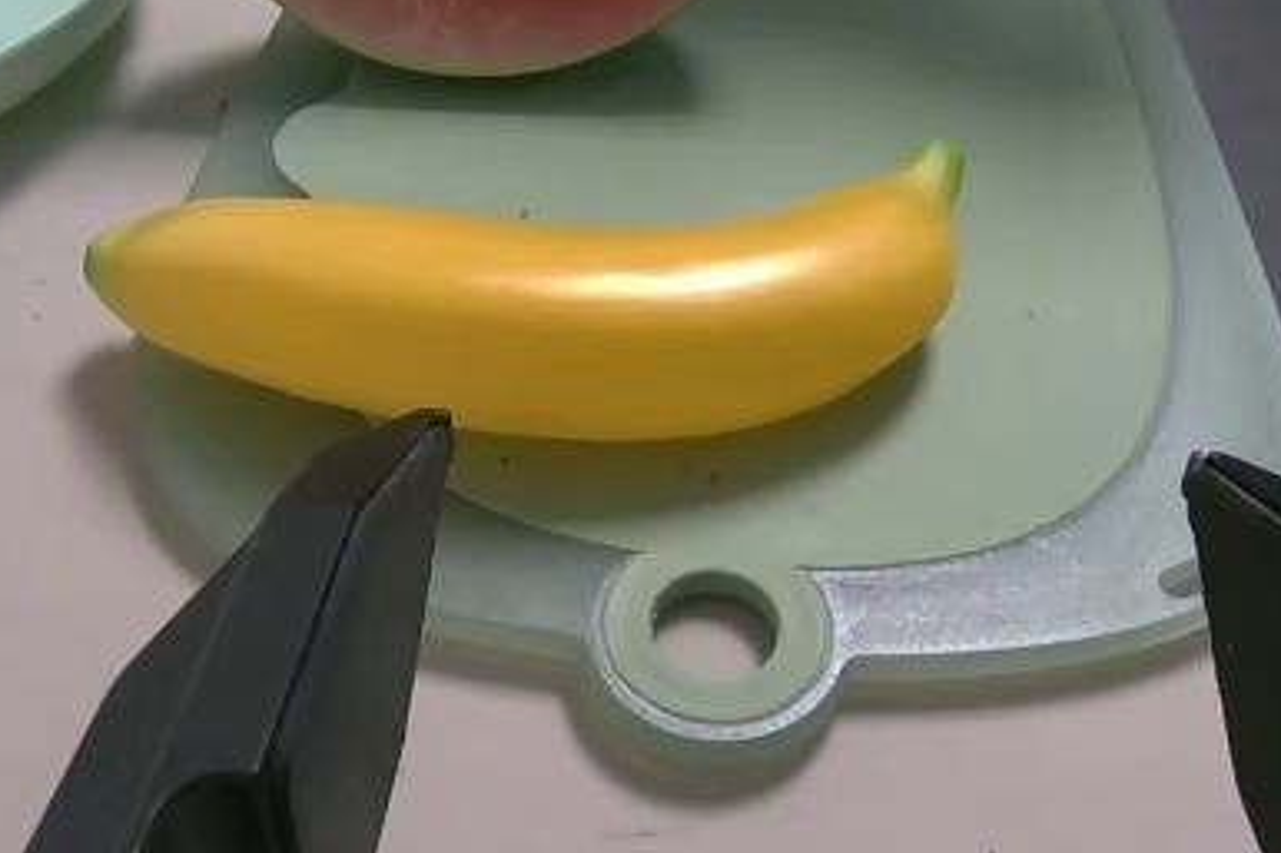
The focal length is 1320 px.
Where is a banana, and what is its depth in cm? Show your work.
Position in the image: (535, 330)
Edges: (149, 341), (953, 279)
Size in the image = √((953 − 149)² + (341 − 279)²) = 806 px
Actual size ≈ 13.0 cm
Depth = focal length × actual size / size in the image = 1320 × 13.0 / 806 = 21.3 cm
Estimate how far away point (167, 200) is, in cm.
26.6
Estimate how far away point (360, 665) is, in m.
0.098
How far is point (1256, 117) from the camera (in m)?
1.609
